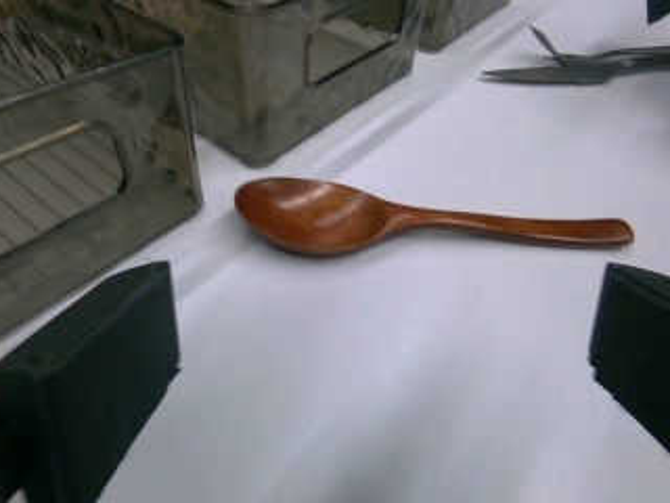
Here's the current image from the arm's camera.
**Measure how far point (266, 323) and the wooden spoon at (361, 219) are from each other. (Unit: cm) Digits only.**
6.0

**Give me the range from the camera to the tabletop at (444, 420). (Unit: cm) Digits only.**
15.5

**In this picture, how far from the camera is the wooden spoon at (361, 219)? (Unit: cm) Digits only.**
19.7

**What's the distance to point (183, 120) from the camera position? (Unit: cm) Digits only.**
17.2

**how far away is point (135, 225) from the camera in this shot
(Unit: cm) Digits only.**
18.0

**So which is further, point (266, 323) or point (363, 51)?**
point (363, 51)

